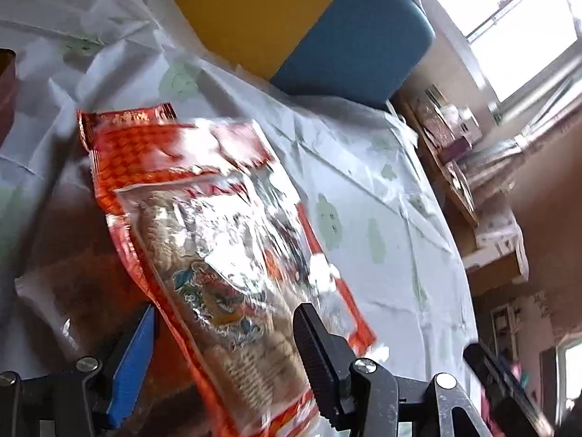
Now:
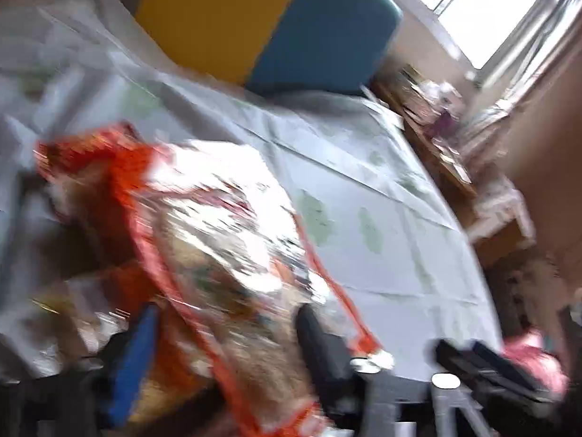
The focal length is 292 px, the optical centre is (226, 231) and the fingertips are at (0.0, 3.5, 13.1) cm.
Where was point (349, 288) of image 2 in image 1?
[352, 294]
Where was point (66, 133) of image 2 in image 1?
[106, 105]
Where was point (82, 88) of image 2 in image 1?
[123, 62]
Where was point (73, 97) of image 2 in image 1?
[114, 70]
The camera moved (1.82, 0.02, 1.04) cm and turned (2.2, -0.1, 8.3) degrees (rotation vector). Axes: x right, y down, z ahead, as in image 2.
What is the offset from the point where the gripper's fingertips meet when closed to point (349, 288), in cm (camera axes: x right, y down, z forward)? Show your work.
Same point in image 1: (352, 294)
Lens distortion: too large to triangulate
Estimated depth ≈ 26.5 cm
Right of the camera ≈ 12.2 cm
Down from the camera ≈ 5.7 cm
Offset = (right, down, depth) - fingertips = (12.2, 5.7, 26.5) - (0.0, 3.5, 13.1) = (12.2, 2.2, 13.4) cm
Between the fingers? no
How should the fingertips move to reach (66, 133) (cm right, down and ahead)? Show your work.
Same point in image 1: (106, 105)
Lens distortion: too large to triangulate
Estimated depth ≈ 19.7 cm
Right of the camera ≈ -12.6 cm
Down from the camera ≈ -7.8 cm
Offset = (right, down, depth) - fingertips = (-12.6, -7.8, 19.7) - (0.0, 3.5, 13.1) = (-12.6, -11.3, 6.6) cm
Between the fingers? no
